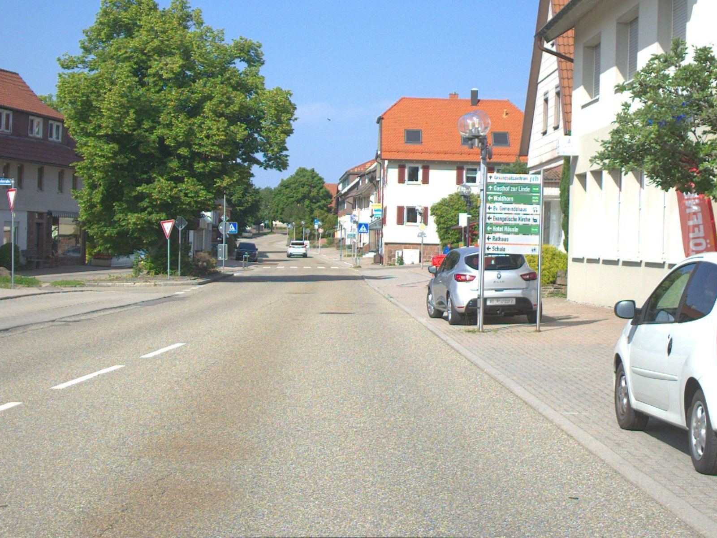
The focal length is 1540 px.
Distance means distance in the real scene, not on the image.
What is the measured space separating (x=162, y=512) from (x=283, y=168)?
57334 millimetres

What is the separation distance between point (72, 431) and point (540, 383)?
6232 millimetres

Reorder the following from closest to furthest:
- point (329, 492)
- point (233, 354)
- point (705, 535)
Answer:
point (705, 535), point (329, 492), point (233, 354)

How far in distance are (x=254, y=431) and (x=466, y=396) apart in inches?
144

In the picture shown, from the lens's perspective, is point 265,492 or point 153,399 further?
point 153,399

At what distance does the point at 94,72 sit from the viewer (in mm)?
64265

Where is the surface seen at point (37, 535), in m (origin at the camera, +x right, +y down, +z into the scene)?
(-1.72, 1.42, 8.23)

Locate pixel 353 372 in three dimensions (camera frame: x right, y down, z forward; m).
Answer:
(-0.06, 1.26, 18.81)

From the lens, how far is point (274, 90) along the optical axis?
64933 millimetres

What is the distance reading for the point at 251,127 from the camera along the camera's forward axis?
6240 centimetres

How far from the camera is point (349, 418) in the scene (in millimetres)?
13773

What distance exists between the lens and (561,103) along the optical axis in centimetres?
4978

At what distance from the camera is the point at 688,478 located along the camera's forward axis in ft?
33.5

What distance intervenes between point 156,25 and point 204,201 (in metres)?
7.23

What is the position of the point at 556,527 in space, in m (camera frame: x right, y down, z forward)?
(1.10, 1.43, 8.56)

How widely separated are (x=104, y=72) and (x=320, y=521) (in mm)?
57309

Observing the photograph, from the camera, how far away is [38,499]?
9.43 metres

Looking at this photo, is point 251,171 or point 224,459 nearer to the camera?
point 224,459

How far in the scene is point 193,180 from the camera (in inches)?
2457

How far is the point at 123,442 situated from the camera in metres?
12.0

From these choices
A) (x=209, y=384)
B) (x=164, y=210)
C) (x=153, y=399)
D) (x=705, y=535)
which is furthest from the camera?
(x=164, y=210)

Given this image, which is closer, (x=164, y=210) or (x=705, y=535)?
(x=705, y=535)

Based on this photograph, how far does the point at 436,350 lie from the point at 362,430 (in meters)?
9.91
